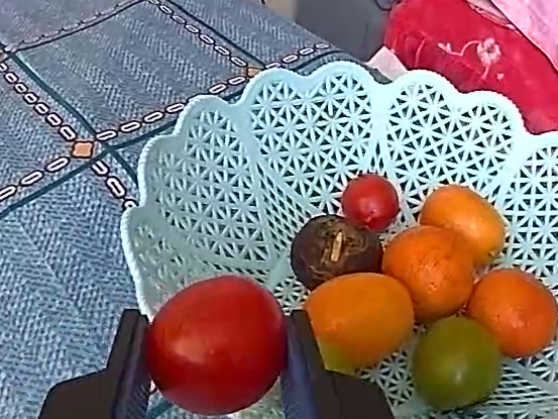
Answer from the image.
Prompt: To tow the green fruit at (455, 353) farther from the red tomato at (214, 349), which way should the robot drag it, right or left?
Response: Right.

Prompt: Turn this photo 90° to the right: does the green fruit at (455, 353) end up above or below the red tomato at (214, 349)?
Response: Below.

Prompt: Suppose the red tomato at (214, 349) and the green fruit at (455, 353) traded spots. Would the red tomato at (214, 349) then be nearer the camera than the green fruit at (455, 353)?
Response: No.

